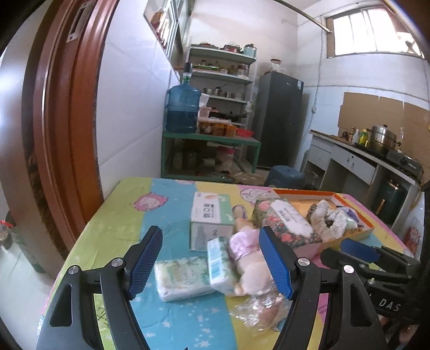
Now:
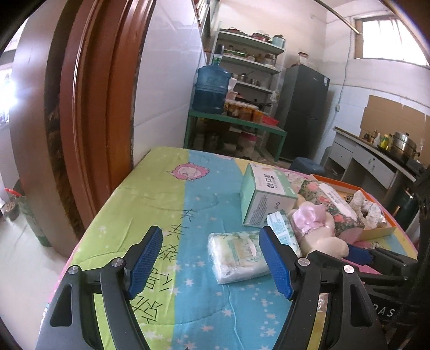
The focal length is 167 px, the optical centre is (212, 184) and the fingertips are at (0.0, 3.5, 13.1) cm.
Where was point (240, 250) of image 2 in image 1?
[177, 274]
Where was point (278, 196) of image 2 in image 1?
[214, 225]
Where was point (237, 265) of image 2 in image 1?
[174, 287]
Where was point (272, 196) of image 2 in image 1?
[208, 226]
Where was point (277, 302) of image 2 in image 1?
[213, 318]
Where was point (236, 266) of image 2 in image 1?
[173, 288]
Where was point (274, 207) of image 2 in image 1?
[213, 235]
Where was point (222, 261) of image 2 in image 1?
[161, 284]
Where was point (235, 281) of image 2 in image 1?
[173, 300]
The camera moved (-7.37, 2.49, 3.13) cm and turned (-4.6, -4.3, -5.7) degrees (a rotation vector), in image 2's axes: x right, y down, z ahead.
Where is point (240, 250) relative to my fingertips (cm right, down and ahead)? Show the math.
Match in image 1: (177, 274)
Lens distortion: too large to triangulate
Estimated depth ≈ 17.2 cm
Right of the camera ≈ 3.1 cm
Down from the camera ≈ 7.3 cm
From the fingertips = (right, down, depth) − fingertips = (3.1, 7.3, 17.2) − (0.0, 3.5, 13.1) = (3.1, 3.8, 4.1) cm
Between the fingers? no
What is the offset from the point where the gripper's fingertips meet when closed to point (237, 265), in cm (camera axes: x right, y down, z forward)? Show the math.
Match in image 1: (174, 287)
Lens distortion: too large to triangulate
Estimated depth ≈ 15.6 cm
Right of the camera ≈ 2.7 cm
Down from the camera ≈ 8.4 cm
From the fingertips = (right, down, depth) − fingertips = (2.7, 8.4, 15.6) − (0.0, 3.5, 13.1) = (2.7, 4.9, 2.5) cm
Between the fingers? no
